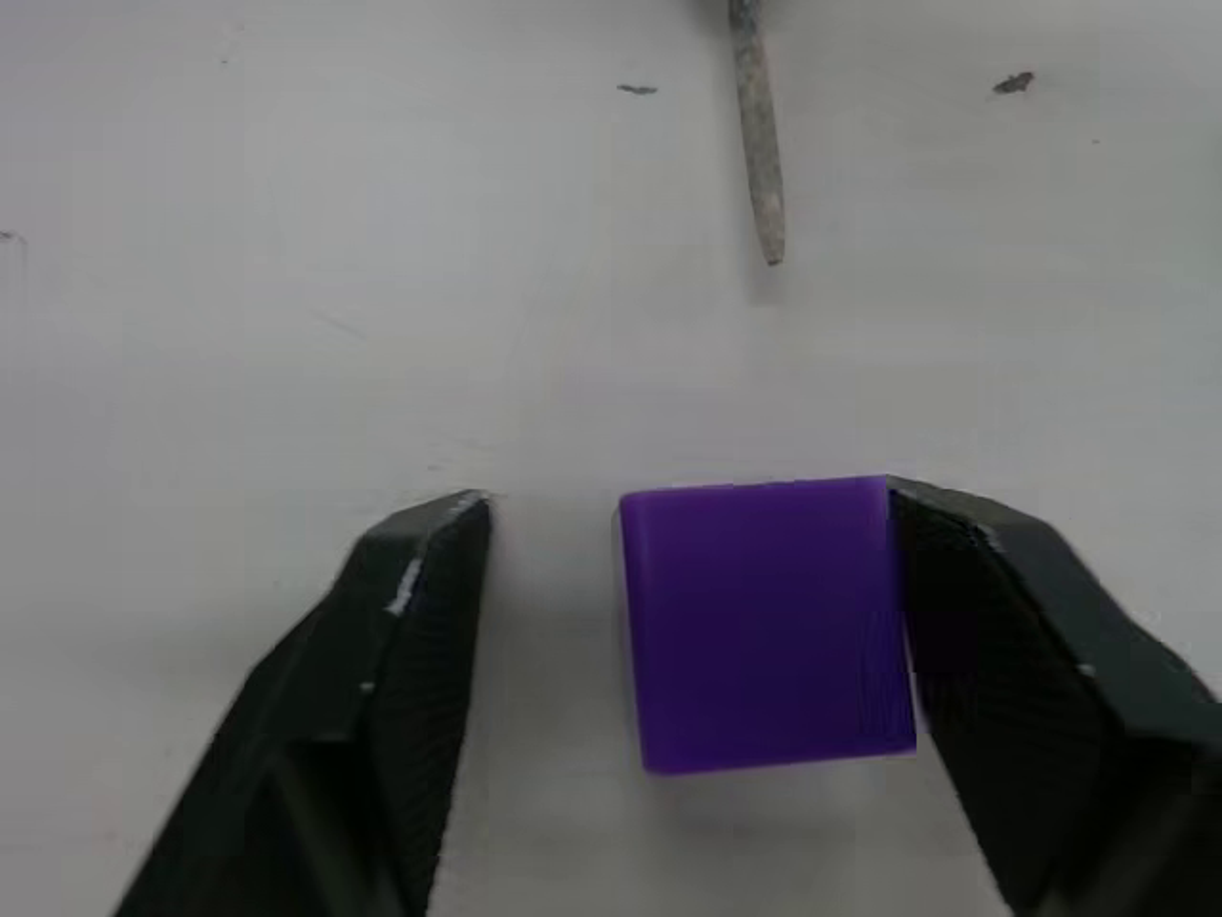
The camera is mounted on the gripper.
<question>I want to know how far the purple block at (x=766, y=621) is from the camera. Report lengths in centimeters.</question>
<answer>8.3 cm</answer>
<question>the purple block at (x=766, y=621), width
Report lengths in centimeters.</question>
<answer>3.0 cm</answer>
